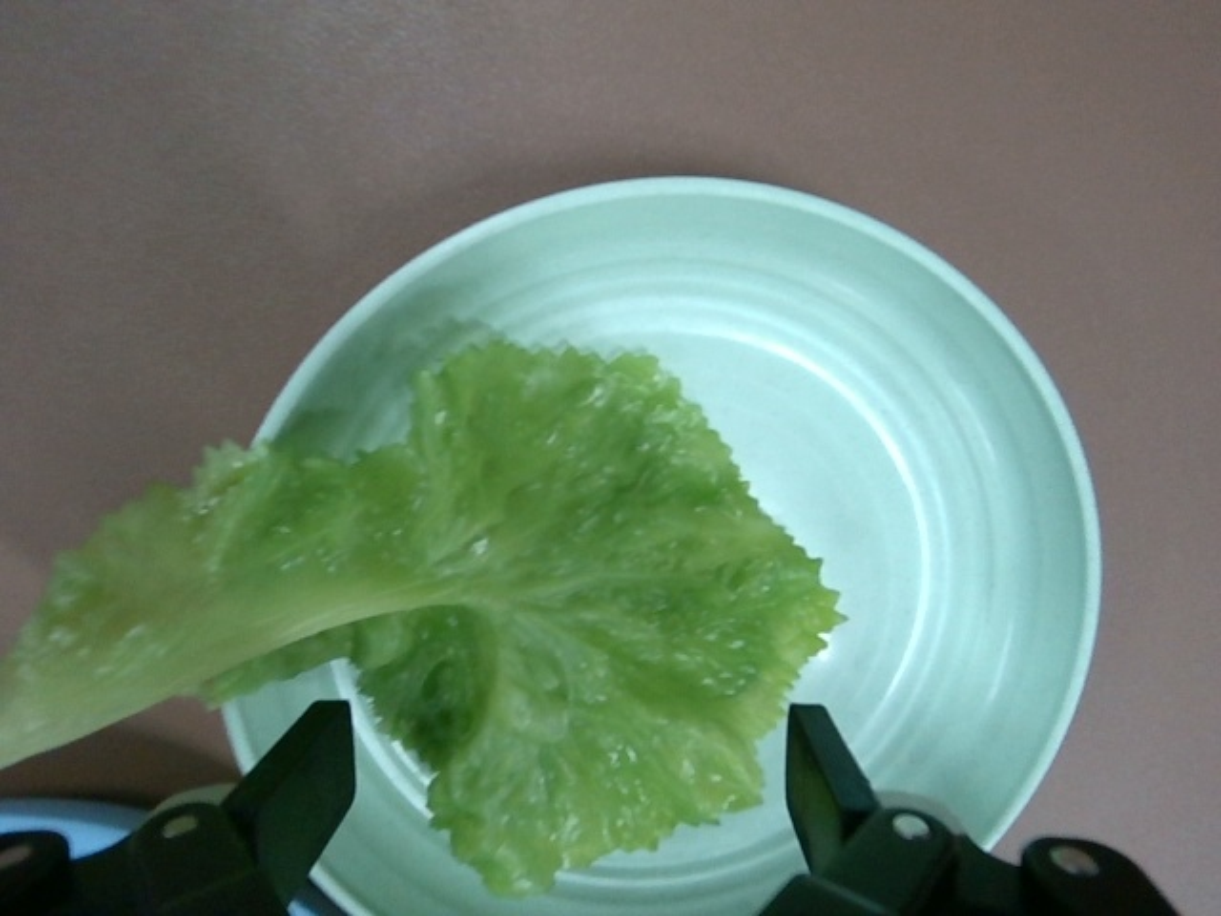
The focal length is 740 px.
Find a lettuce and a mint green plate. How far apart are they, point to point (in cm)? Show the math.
Lettuce: pixel (537, 611), depth ≈ 14.1 cm
Mint green plate: pixel (935, 439), depth ≈ 17.6 cm
Gap across the image ≈ 9.8 cm
Depth gap = 17.6 − 14.1 = 3.5 cm
Straight-line distance = √(gap across the image² + depth gap²) = √(9.8² + 3.5²) = 10.4 cm
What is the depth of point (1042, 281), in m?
0.18
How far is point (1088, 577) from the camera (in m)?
0.17
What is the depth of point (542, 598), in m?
0.14
